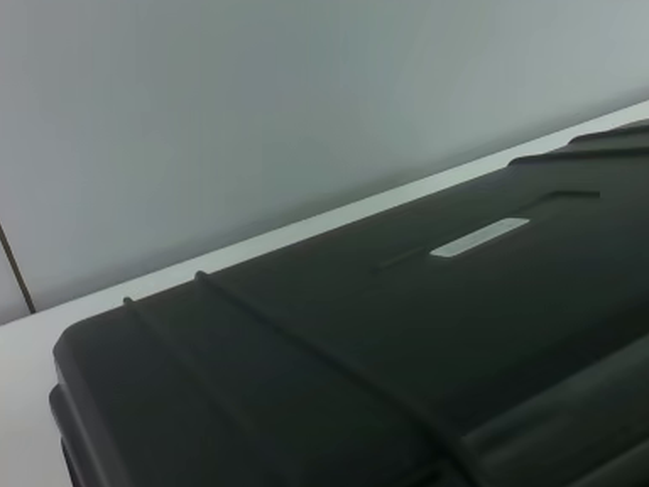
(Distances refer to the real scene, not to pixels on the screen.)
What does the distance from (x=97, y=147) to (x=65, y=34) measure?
6.9 centimetres

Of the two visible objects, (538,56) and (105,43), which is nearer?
(105,43)

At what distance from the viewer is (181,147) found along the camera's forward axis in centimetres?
48.9

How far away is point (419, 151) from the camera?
0.577 metres

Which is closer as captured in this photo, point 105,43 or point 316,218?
point 105,43

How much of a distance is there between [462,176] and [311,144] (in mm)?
101

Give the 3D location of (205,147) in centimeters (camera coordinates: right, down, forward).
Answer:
(-5.8, -4.6, 49.7)

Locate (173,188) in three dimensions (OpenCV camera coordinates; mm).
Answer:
(-75, -27, 509)

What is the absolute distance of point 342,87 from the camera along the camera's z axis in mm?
510

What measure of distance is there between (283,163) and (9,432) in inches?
7.36

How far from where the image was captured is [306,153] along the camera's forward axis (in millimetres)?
535

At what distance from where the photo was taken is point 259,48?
1.525ft

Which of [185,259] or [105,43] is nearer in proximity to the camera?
[105,43]

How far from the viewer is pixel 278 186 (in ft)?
1.785

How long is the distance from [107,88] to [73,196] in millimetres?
65

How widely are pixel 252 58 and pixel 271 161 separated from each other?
7.3 centimetres

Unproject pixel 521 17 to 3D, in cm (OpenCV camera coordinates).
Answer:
(10.1, -11.6, 53.4)

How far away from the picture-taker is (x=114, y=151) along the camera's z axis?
47.1cm

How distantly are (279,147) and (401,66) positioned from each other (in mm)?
73

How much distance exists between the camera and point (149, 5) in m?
0.419

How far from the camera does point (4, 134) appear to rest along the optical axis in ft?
1.429
